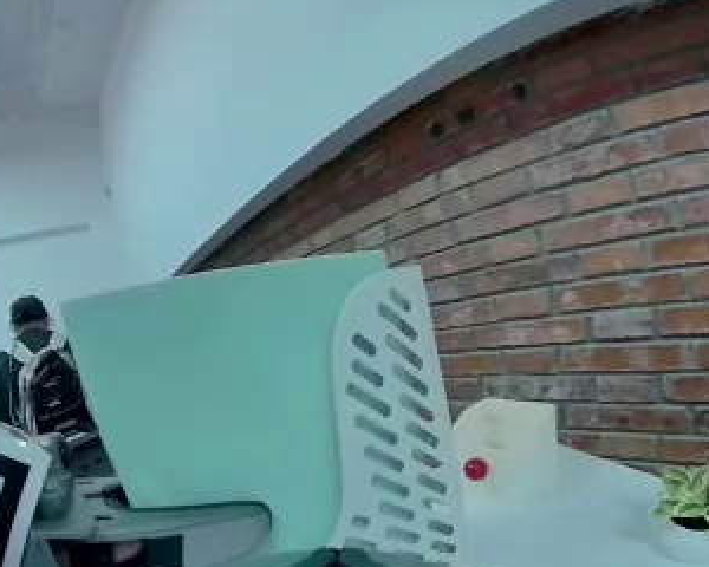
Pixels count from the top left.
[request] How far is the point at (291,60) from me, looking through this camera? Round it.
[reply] 34 in
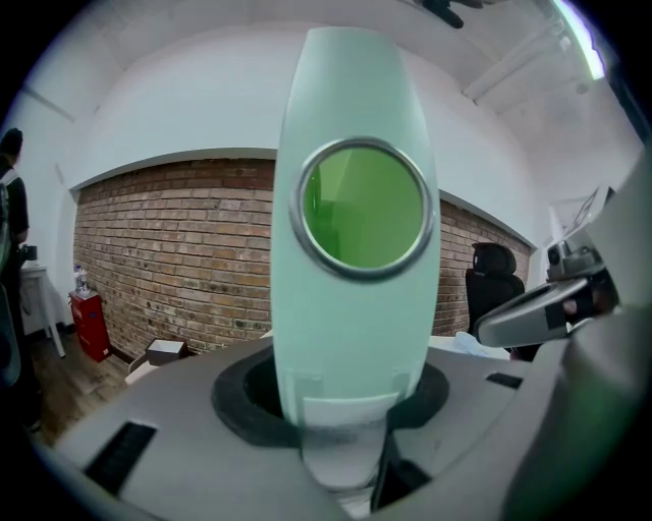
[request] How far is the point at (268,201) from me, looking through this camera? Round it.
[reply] 27 in
